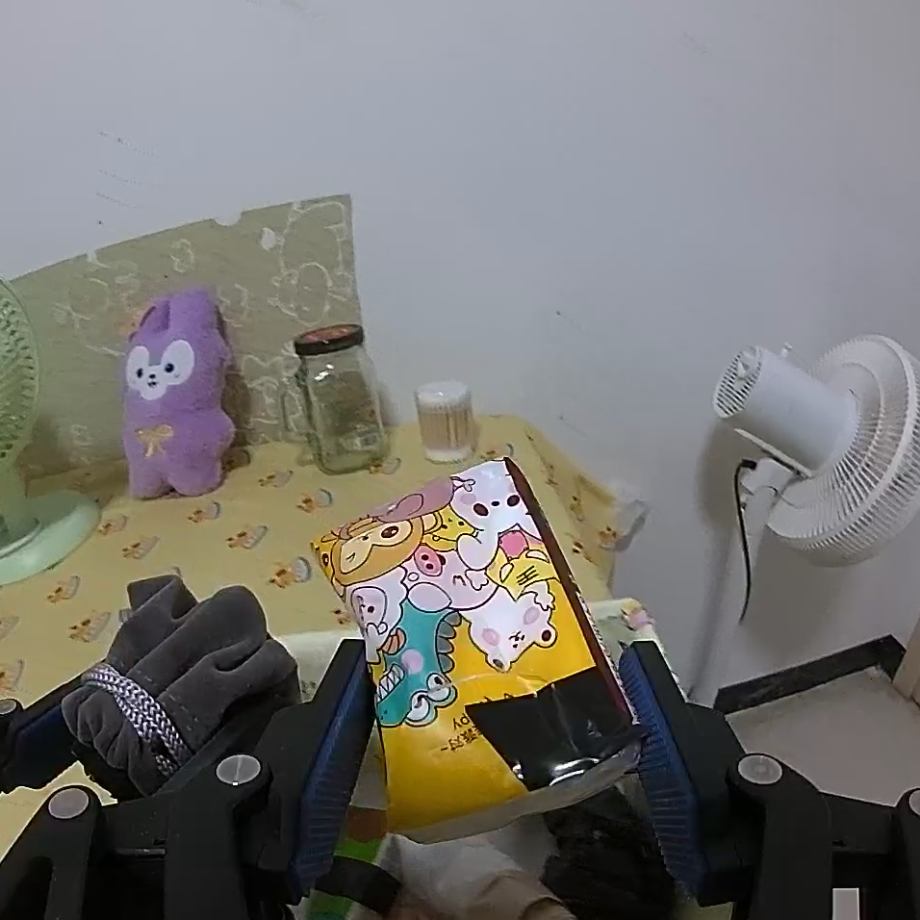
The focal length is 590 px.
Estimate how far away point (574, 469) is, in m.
0.760
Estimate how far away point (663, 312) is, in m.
0.692
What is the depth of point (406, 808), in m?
0.089
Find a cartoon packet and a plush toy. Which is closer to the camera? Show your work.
Cartoon packet: pixel (473, 613), depth ≈ 11.0 cm
Plush toy: pixel (176, 399), depth ≈ 54.3 cm
Depths: 11.0 < 54.3
Closer to the camera: cartoon packet
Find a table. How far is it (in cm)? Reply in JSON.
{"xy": [51, 613], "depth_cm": 40.2}
